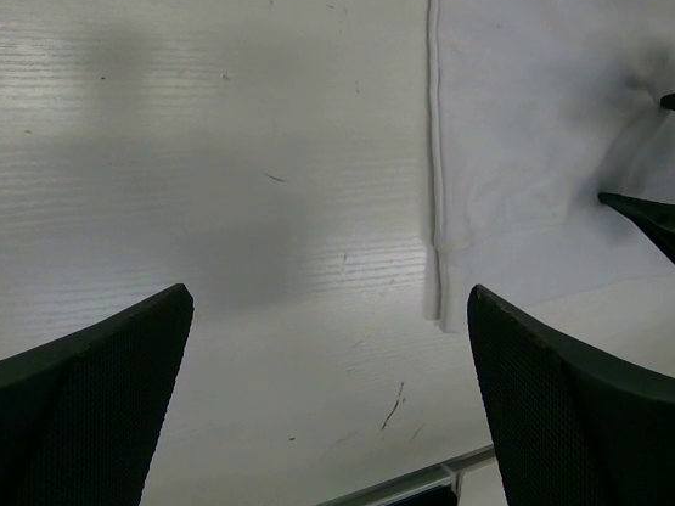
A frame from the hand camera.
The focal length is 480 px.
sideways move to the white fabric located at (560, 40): Right: 147mm.
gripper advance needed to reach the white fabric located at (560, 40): 222mm.
